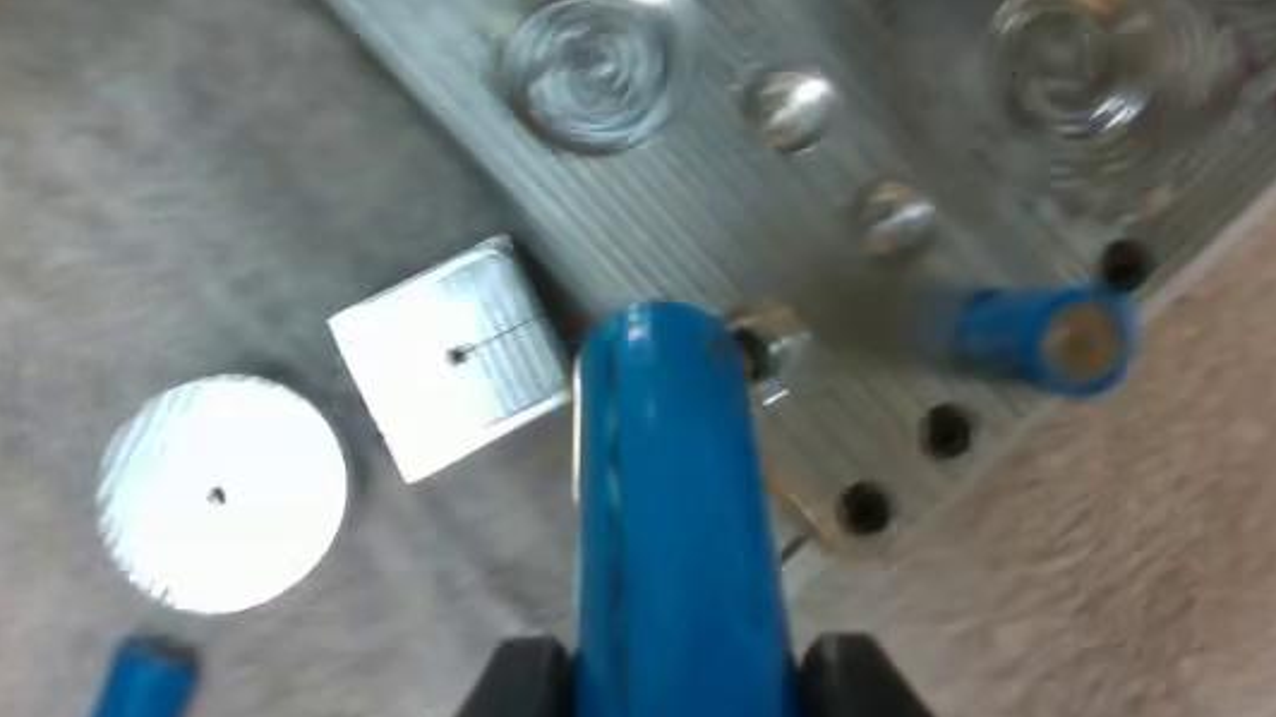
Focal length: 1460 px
> Suppose you stand behind the camera facing the same way. Which shoulder, left or right, is the grey ribbed disc farther from?
A) right B) left
A) right
> Viewing this photo on a small screen that starts at the top and scrolls down, which of the blue cylinder at column 140, row 715 or the grey ribbed disc comes into view first?
A) the grey ribbed disc B) the blue cylinder
A) the grey ribbed disc
> To centre the grey ribbed disc, which direction would be counterproductive to pan, right or left?
A) right B) left
A) right
